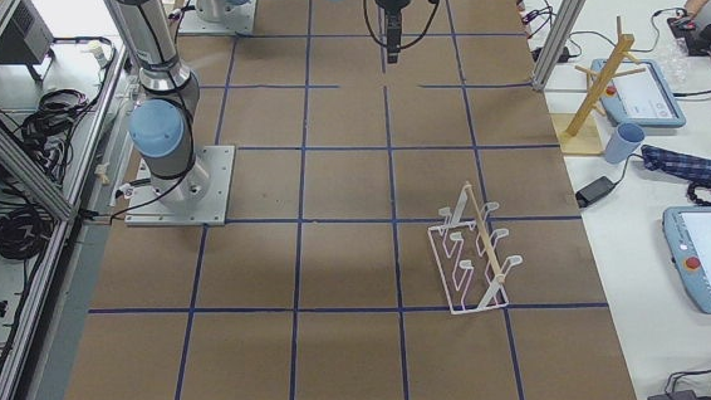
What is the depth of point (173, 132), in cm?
102.9
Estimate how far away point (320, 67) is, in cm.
146.2
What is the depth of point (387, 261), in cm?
112.1
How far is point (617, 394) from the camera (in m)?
0.96
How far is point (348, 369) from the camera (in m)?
1.00
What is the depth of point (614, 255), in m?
1.21
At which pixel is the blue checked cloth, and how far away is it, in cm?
(680, 165), 130.8 cm
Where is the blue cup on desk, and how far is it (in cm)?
(627, 136), 130.9 cm
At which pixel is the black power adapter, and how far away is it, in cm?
(593, 191), 128.7 cm
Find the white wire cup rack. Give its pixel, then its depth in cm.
(465, 242), 114.6 cm
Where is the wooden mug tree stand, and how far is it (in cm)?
(579, 131), 139.6 cm
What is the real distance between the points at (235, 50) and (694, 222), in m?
1.43
